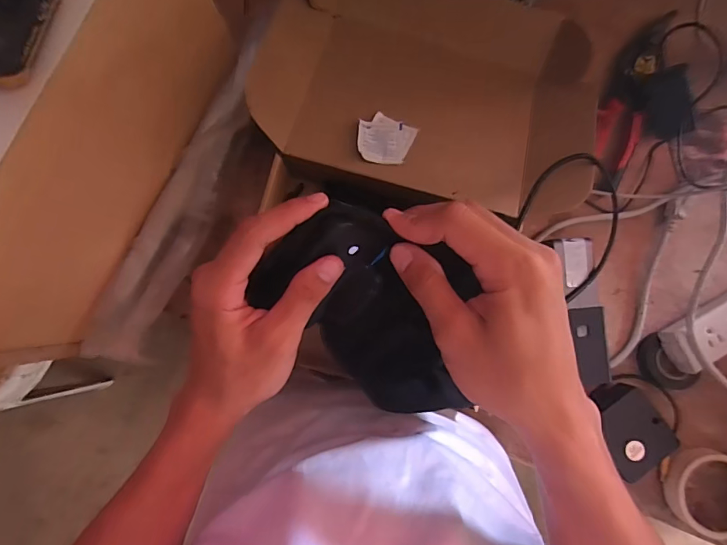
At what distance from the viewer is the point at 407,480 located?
32.5 centimetres

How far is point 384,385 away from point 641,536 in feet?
0.57

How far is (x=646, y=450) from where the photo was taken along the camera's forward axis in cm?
46.5

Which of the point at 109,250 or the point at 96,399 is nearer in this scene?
the point at 109,250

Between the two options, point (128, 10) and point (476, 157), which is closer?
point (128, 10)

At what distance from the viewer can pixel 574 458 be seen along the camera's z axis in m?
0.23

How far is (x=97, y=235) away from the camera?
1.465 ft

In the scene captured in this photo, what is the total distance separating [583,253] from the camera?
46.7cm

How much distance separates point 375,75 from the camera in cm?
52.7

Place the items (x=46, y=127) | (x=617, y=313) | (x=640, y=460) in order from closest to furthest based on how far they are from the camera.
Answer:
(x=46, y=127), (x=640, y=460), (x=617, y=313)

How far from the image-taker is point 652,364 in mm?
503

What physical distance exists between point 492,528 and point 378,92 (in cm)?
44.4

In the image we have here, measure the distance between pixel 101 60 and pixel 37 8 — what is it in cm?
5.7

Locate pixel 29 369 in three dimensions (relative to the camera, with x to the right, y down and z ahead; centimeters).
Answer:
(-69.6, 20.3, 92.2)

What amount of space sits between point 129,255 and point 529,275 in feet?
1.45

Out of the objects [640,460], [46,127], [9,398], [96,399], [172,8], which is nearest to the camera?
[46,127]

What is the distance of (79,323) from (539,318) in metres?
0.47

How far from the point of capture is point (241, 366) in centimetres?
26.2

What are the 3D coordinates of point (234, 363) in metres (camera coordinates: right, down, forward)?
(-0.077, 0.054, 0.262)

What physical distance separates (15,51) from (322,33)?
1.093 feet

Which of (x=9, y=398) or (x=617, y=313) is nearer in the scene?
(x=617, y=313)

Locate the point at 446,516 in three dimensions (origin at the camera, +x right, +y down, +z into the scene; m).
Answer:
(0.057, 0.168, 0.302)

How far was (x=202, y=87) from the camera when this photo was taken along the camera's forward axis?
47.9cm
